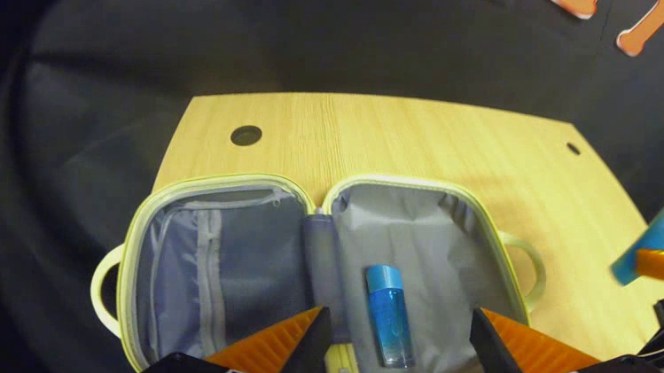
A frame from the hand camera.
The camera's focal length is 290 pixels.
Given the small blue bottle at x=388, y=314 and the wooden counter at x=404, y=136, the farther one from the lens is the wooden counter.
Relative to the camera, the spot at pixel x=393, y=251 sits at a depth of 367 millimeters.
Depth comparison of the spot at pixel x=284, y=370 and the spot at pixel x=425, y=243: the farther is the spot at pixel x=425, y=243.
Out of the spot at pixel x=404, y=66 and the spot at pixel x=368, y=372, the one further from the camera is the spot at pixel x=404, y=66.
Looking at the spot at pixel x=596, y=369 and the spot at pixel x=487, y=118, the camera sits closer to the spot at pixel x=596, y=369.
